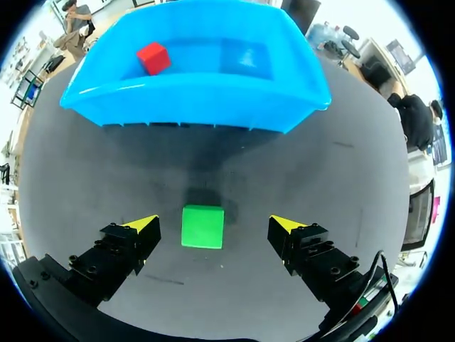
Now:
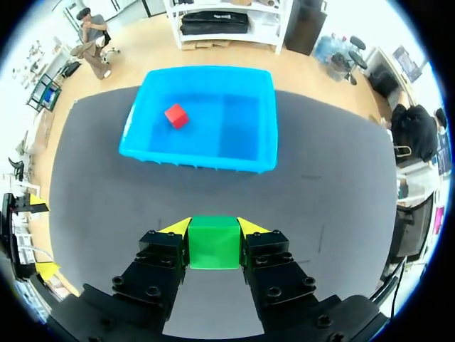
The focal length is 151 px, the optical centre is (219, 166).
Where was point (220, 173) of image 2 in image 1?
[221, 132]
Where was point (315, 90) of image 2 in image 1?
hidden
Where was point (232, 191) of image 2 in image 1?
[244, 162]
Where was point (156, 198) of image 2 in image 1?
[115, 182]
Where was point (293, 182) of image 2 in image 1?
[327, 149]
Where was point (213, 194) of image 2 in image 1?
[211, 168]
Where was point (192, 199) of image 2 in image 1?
[173, 180]
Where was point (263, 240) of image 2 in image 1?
on the gripper
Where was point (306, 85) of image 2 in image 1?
hidden
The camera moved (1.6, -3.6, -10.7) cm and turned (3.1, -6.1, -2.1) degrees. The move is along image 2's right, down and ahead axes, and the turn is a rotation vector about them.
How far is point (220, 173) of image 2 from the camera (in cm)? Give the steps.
Match in image 1: (221, 132)
Lens distortion: small
With the camera's turn undone = (221, 132) rotated by (-3.1, 6.1, 2.1) degrees = (238, 141)
Disparity in y = 141 - 173 = -32 px
Pixels from centre = 141 - 166 = -25 px
Depth = (focal length × move down - pixels from centre × move ahead) / disparity = (151 × (-3.6) - (-25) × (-10.7)) / (-32) = (-543.6 - 267.5) / (-32) = -811.1 / (-32) = 25.3 cm
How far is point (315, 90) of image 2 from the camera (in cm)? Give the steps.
Match in image 1: hidden, so can't triangulate
Depth ≈ 109.3 cm
